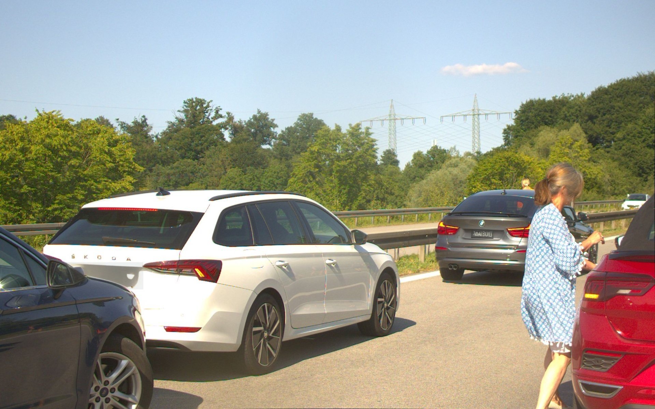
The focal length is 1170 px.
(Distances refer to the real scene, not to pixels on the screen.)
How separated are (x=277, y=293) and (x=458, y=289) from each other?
8.12 meters

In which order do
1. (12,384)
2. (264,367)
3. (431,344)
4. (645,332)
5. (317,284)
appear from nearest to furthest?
1. (12,384)
2. (645,332)
3. (264,367)
4. (317,284)
5. (431,344)

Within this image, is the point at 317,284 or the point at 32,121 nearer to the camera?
the point at 317,284

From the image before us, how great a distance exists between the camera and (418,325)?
42.3 ft

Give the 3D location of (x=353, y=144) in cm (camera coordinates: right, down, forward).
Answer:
(181, -362, 7534)

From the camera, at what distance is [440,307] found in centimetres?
1474

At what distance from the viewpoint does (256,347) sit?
9.00 metres

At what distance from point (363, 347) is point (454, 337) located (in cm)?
113

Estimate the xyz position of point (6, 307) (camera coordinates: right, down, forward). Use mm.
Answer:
(-1517, 508, 5569)

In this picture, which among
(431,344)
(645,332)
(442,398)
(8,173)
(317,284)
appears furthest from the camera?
(8,173)

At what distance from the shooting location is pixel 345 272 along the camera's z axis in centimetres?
1051

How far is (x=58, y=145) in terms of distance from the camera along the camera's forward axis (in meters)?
50.1

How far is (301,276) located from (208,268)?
1.24 meters

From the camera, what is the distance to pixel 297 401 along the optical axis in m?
8.22

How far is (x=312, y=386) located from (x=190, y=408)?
115 cm

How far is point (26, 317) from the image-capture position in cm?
569

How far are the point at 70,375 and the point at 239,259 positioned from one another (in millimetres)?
3037

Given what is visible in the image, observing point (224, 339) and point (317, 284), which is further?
point (317, 284)

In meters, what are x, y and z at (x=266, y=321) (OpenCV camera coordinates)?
(-0.46, 0.95, 9.23)

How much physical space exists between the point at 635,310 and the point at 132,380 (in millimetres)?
2853

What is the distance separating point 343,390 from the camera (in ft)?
28.6

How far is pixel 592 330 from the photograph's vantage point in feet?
20.0

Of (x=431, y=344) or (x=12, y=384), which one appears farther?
(x=431, y=344)
